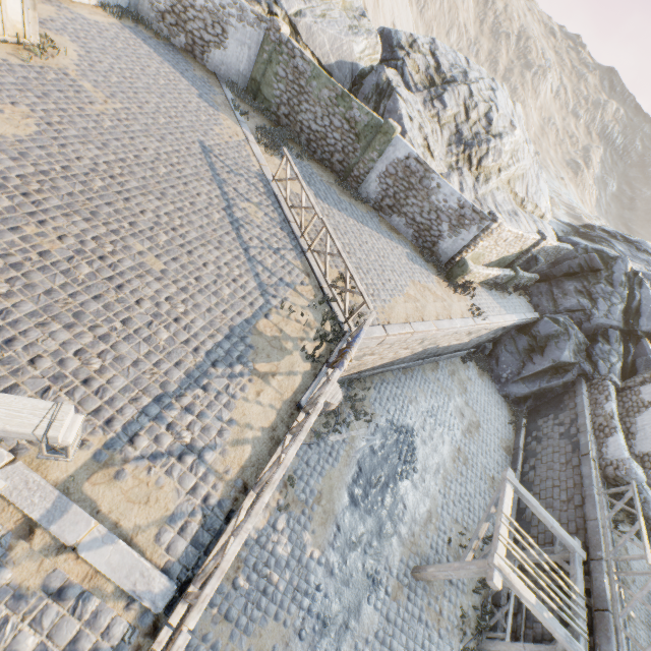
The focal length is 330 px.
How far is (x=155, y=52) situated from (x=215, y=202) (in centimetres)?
901

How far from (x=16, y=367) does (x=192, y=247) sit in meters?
4.43

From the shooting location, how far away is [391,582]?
9422 millimetres

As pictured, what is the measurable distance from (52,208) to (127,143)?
11.8 ft

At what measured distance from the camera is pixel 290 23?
14617 millimetres

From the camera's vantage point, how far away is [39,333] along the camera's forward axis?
5.43 m

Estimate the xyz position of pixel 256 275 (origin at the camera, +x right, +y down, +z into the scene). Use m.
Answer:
(-1.89, -1.38, 8.95)

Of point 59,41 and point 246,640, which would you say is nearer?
point 246,640

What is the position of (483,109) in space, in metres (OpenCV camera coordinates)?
(9.89, -13.52, 20.36)

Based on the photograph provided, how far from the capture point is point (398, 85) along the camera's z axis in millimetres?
16203

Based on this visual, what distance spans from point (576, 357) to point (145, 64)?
79.1 ft

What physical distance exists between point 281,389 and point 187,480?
257 cm

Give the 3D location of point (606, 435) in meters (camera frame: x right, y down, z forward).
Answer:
(11.85, 4.65, 13.71)

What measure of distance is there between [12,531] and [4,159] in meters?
7.38

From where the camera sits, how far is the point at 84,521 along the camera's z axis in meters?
4.39

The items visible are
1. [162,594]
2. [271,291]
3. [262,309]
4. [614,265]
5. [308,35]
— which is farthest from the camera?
[614,265]

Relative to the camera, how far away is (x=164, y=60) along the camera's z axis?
13305 millimetres

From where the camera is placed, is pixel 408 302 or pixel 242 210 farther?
pixel 408 302

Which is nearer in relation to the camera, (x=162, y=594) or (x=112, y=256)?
(x=162, y=594)

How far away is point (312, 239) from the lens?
11.4m

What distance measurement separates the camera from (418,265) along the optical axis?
14.8 meters

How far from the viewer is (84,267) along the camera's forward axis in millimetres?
6504

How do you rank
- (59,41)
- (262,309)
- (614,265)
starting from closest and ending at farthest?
(262,309) → (59,41) → (614,265)
